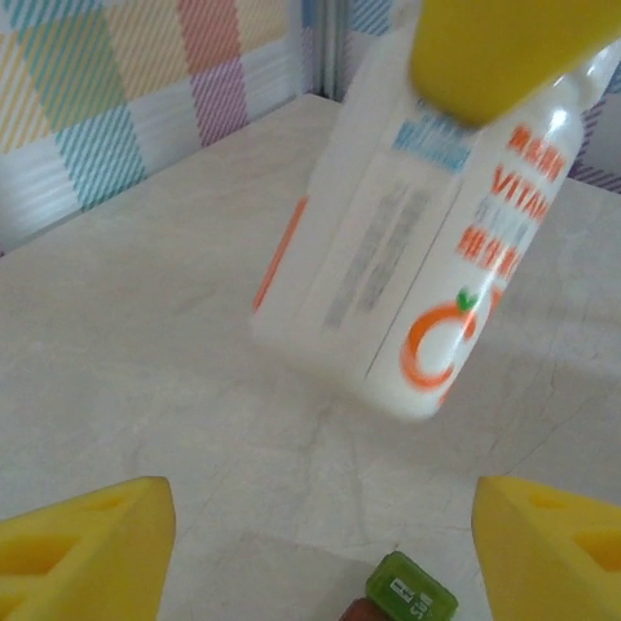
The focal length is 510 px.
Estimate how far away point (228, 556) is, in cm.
28.5
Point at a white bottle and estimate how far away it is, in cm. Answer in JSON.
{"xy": [413, 227], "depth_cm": 8.1}
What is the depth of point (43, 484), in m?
0.313
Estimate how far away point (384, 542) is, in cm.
29.2
